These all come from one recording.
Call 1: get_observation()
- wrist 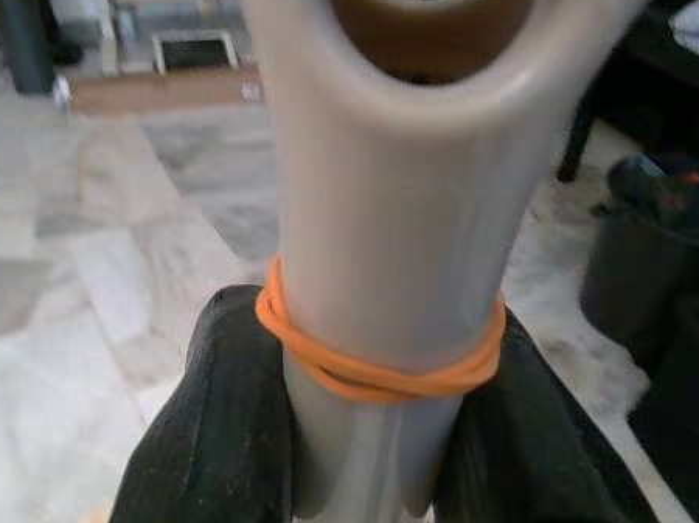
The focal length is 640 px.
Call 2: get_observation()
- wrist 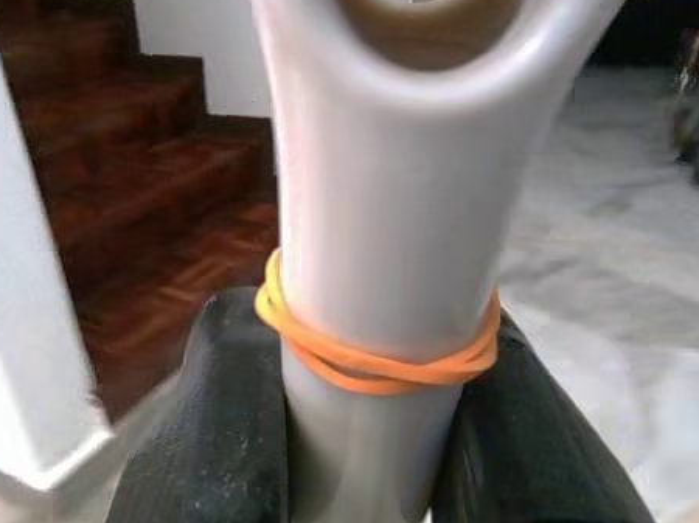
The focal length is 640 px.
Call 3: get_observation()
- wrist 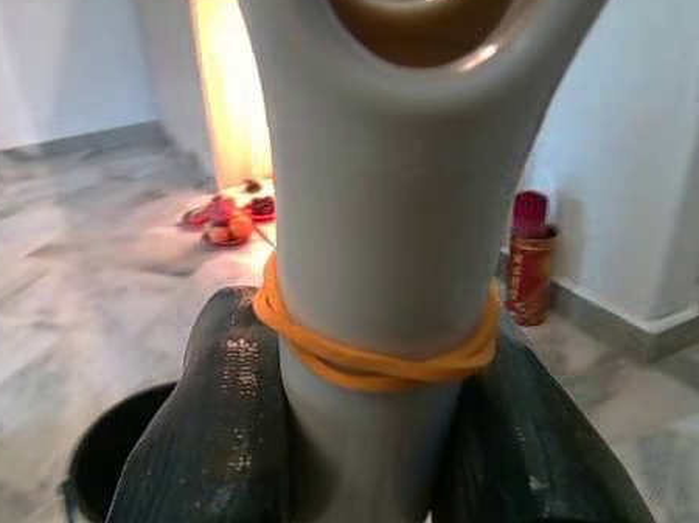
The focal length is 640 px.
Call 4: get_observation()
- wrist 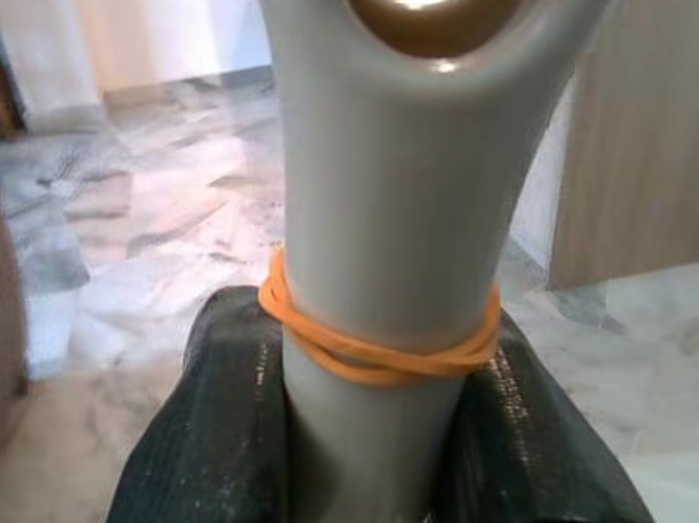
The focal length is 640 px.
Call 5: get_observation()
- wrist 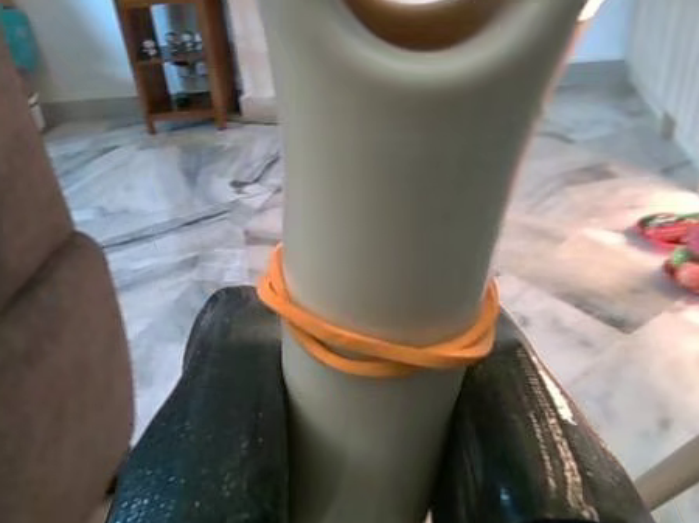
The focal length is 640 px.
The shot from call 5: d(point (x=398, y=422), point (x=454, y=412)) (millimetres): 11
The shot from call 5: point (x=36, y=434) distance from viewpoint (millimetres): 741
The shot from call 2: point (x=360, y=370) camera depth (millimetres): 60
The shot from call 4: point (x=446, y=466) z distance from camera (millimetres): 83
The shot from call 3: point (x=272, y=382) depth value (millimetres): 69
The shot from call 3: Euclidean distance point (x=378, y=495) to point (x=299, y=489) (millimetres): 10
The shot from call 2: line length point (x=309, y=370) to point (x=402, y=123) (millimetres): 27
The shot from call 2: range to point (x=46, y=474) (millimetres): 1062
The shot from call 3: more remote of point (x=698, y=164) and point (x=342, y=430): point (x=698, y=164)
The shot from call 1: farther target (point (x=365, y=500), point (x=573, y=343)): point (x=573, y=343)
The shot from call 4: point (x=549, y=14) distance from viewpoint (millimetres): 72
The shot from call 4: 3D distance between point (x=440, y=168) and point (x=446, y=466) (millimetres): 38
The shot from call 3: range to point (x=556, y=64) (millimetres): 69
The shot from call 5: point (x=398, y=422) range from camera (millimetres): 66
